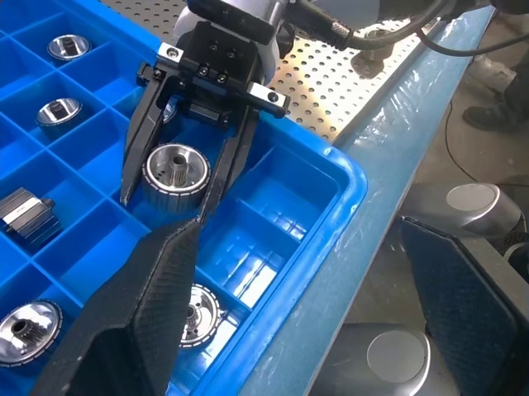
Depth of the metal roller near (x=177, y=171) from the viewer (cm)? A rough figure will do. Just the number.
17

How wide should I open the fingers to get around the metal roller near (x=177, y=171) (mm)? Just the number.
35

